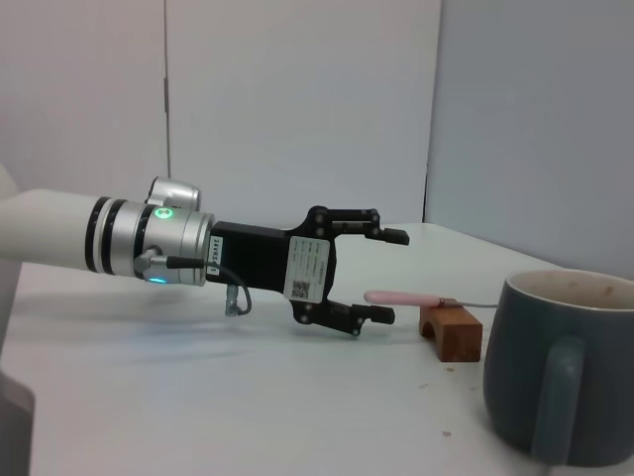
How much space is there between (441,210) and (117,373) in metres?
0.672

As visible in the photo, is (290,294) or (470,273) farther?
(470,273)

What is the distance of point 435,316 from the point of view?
455mm

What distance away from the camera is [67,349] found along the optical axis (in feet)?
1.432

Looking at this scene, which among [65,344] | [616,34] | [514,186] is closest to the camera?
[65,344]

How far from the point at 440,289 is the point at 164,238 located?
311 millimetres

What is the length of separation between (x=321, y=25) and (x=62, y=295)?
535 mm

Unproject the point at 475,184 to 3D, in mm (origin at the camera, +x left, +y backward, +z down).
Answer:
(-224, -891, -81)

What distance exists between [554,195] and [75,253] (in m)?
0.573

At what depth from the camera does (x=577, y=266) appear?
2.410 ft

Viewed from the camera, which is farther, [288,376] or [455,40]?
[455,40]

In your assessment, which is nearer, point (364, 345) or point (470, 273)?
point (364, 345)

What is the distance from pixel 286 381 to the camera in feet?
1.313

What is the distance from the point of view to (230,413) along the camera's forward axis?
0.355m

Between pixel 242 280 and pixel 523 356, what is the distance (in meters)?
0.219

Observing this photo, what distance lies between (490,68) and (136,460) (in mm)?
722

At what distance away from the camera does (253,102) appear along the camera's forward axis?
0.861m

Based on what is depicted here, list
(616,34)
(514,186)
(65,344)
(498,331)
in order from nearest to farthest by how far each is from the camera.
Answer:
(498,331), (65,344), (616,34), (514,186)

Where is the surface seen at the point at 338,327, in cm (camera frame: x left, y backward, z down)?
(-1.1, -47.1, 6.9)

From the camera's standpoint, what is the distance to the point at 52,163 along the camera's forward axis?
785mm

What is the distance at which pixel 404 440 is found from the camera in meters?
0.333

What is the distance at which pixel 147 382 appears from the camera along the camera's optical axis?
0.390 meters

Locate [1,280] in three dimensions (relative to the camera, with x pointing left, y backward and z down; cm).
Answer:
(41.2, -77.5, 5.2)
